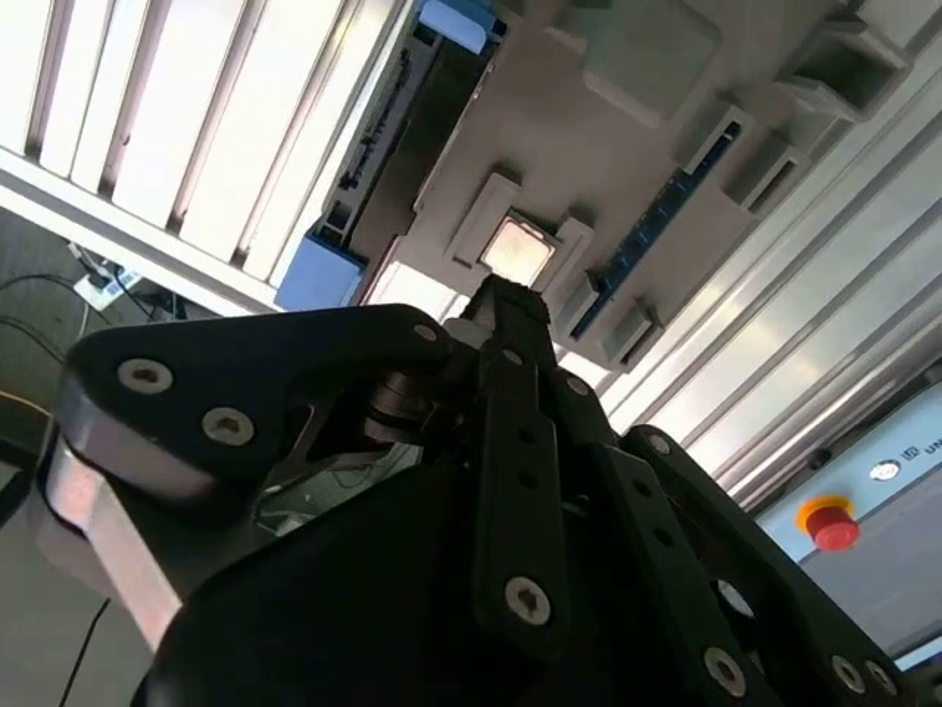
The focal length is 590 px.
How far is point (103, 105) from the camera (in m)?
0.305
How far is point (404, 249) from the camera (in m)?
0.333
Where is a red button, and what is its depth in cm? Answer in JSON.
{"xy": [832, 529], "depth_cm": 37.9}
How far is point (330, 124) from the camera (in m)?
0.307
